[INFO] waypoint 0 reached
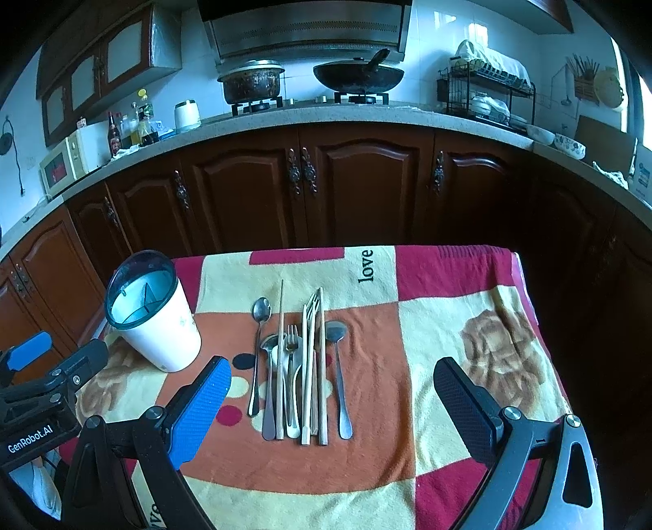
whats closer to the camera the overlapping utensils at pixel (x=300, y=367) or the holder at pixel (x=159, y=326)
The holder is nearer.
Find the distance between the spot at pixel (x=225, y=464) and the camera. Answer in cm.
About 21.3 centimetres from the camera.
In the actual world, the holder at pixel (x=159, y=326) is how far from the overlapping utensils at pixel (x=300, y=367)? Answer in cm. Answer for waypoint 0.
About 18.2 centimetres, straight-line.
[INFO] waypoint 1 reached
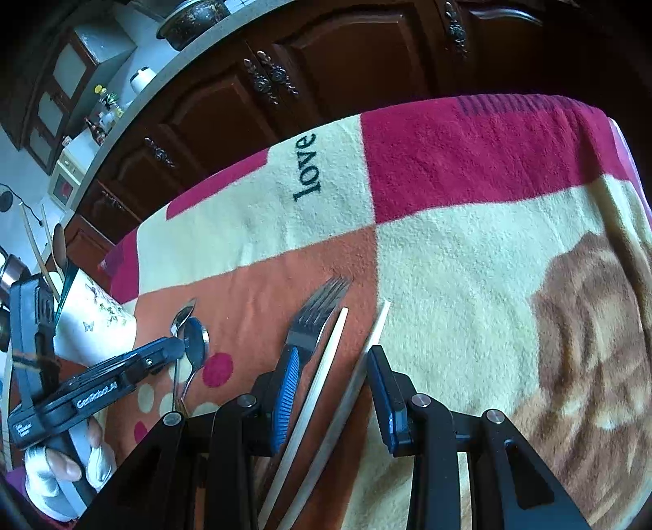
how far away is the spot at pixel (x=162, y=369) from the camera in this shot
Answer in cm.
It's about 19.7 centimetres away.
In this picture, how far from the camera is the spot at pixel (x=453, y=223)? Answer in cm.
Depth: 13.8 centimetres.
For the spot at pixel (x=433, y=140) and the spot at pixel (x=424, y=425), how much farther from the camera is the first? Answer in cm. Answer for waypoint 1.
About 7.5 centimetres further away.
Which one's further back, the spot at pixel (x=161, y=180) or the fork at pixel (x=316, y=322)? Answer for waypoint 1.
The spot at pixel (x=161, y=180) is further away.
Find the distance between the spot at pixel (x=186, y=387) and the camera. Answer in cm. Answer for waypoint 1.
About 17.4 centimetres from the camera.
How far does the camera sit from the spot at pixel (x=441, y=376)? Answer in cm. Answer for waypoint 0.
I'd estimate 9.7 centimetres.
